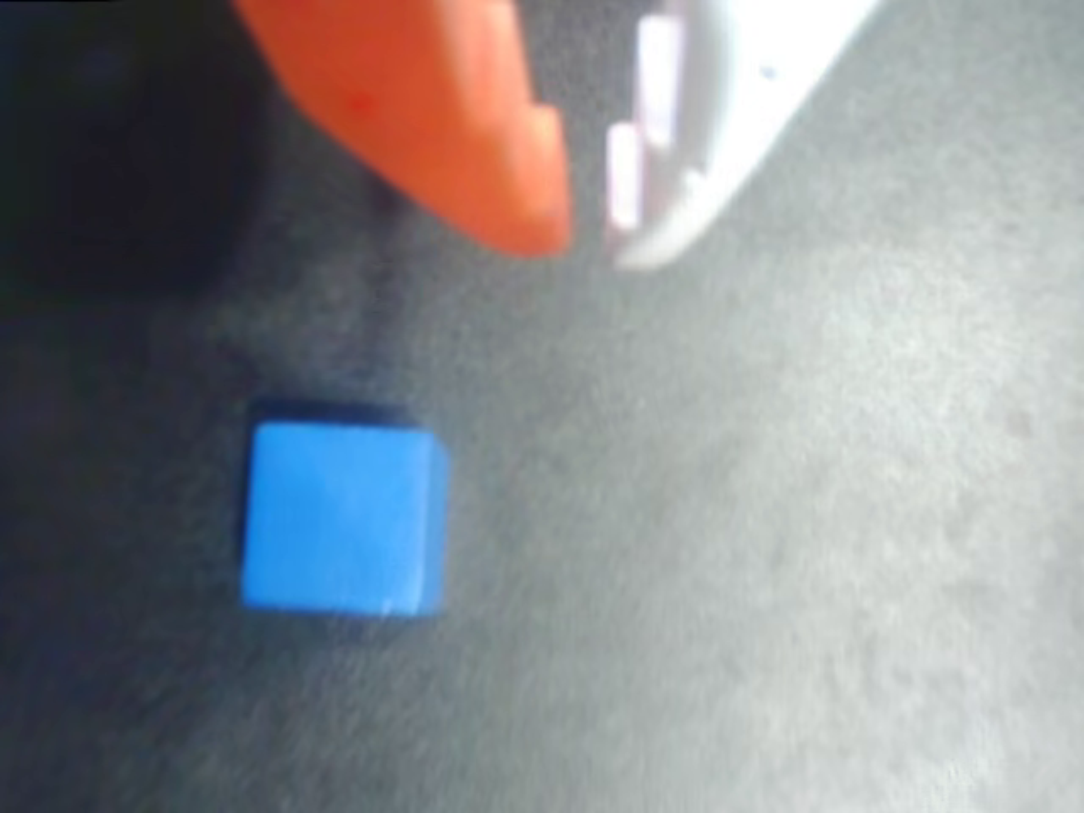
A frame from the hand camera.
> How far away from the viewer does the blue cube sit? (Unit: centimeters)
20 cm.
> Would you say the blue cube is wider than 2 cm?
Yes.
